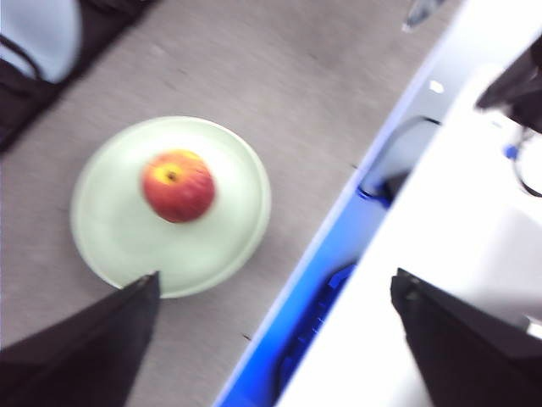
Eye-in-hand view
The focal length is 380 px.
Input: Quick one: lateral offset from the jaws to the plate at [111, 229]? Use mm.
Output: Close to 178 mm left.
Input: How far forward is the plate at [111, 229], measured from the fingertips along where the gripper points? Use mm.
Output: Around 265 mm to go.
